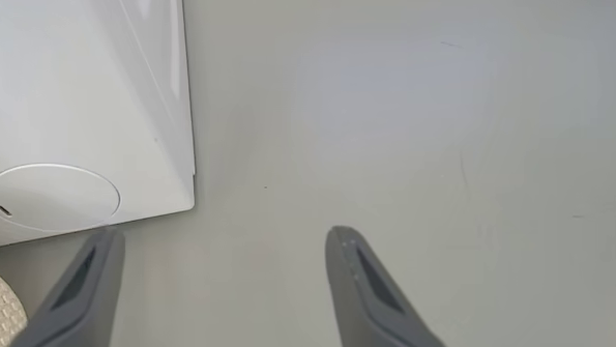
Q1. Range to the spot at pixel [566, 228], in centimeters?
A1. Its depth is about 41.8 cm.

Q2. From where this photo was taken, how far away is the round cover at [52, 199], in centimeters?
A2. Maybe 38.6 cm.

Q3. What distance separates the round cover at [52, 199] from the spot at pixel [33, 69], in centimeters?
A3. Estimated: 14.7 cm.

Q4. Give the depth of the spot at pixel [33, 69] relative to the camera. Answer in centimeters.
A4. The depth is 27.5 cm.

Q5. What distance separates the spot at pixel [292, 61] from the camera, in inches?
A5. Roughly 21.3 in.

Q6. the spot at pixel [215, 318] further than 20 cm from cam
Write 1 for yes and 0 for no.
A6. 1

